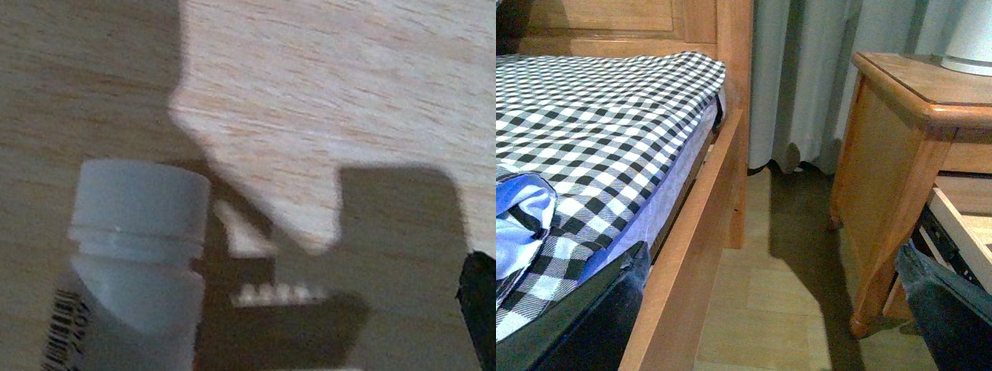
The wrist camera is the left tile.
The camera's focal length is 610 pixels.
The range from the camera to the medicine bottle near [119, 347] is 9.5 cm.
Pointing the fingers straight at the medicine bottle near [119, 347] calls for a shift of 1.4 cm left and 0.6 cm down.
